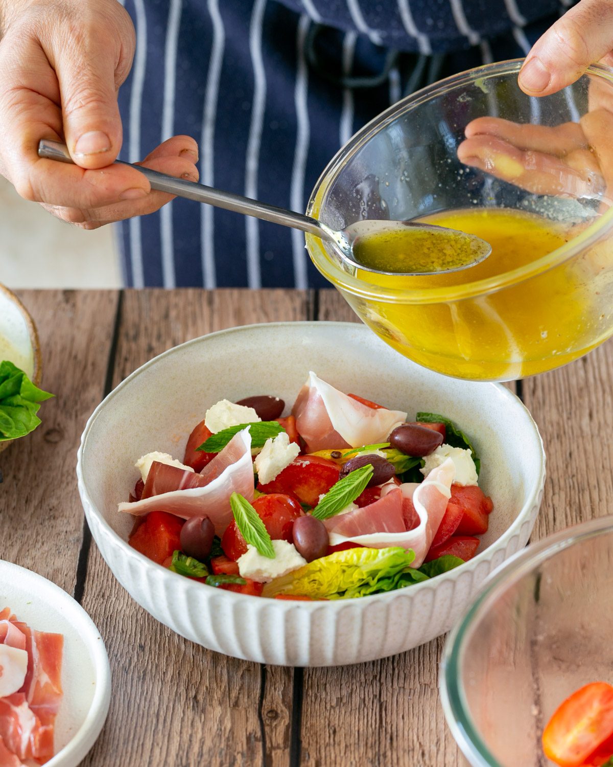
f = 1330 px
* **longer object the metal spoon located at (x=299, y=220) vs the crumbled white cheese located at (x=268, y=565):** the metal spoon
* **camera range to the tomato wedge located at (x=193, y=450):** 68 cm
